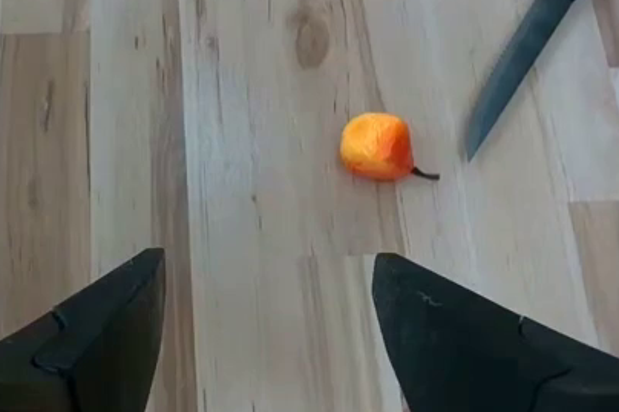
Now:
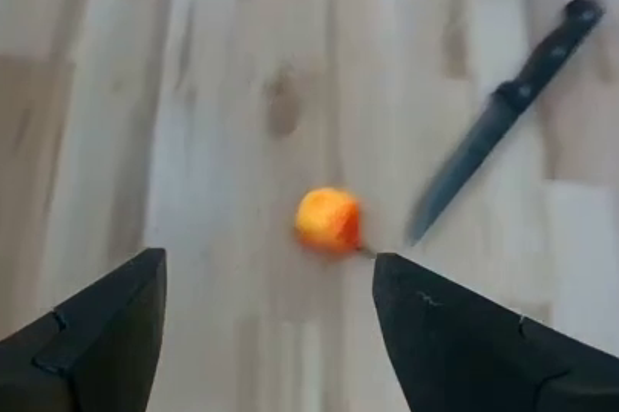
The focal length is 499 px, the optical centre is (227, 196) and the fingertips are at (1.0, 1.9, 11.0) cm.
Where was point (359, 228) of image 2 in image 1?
[408, 148]
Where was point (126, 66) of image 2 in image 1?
[142, 21]
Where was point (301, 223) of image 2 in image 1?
[345, 153]
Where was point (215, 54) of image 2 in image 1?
out of view
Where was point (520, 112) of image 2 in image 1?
out of view
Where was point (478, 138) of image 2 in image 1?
[528, 34]
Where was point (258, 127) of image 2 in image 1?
[286, 62]
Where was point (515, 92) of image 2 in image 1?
out of view
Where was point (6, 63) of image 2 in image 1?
[22, 41]
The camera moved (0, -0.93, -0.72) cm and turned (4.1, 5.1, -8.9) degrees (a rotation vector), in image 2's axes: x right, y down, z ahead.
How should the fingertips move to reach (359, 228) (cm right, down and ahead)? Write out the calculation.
Match in image 1: (408, 148)
Lens distortion: small
Corrected for the turn = (408, 148) rotated by (-4.1, -5.1, 8.9) degrees = (361, 209)
Shift in y = 209 − 228 = -19 px
Pixels from centre = 209 − 196 = 13 px
Depth = (focal length × move down − pixels from centre × move ahead) ÷ shift = (499 × (-0.93) − 13 × (-0.72)) ÷ (-19) = (-464.07 − (-9.36)) ÷ (-19) = -454.71 ÷ (-19) = 23.9 cm
Right of the camera = (x − centre x) × depth ÷ focal length = (359 − 227) × 23.9 ÷ 499 = 6.3 cm
Down from the camera = (y − centre y) × depth ÷ focal length = (228 − 196) × 23.9 ÷ 499 = 1.5 cm
From the fingertips = (right, down, depth) − fingertips = (6.3, 1.5, 23.9) − (1.0, 1.9, 11.0) = (5.3, -0.4, 12.9) cm
Between the fingers? no
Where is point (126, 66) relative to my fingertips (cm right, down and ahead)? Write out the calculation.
Match in image 1: (142, 21)
Lens distortion: small
Corrected for the turn = (142, 21) rotated by (-4.1, -5.1, 8.9) degrees = (124, 43)
Shift in y = 43 − 66 = -23 px
Pixels from centre = 43 − 196 = -153 px
Depth = (focal length × move down − pixels from centre × move ahead) ÷ shift = (499 × (-0.93) − (-153) × (-0.72)) ÷ (-23) = (-464.07 − 110.16) ÷ (-23) = -574.23 ÷ (-23) = 25.0 cm
Right of the camera = (x − centre x) × depth ÷ focal length = (126 − 227) × 25.0 ÷ 499 = -5.1 cm
Down from the camera = (y − centre y) × depth ÷ focal length = (66 − 196) × 25.0 ÷ 499 = -6.5 cm
From the fingertips = (right, down, depth) − fingertips = (-5.1, -6.5, 25.0) − (1.0, 1.9, 11.0) = (-6.1, -8.4, 14.0) cm
Between the fingers? no
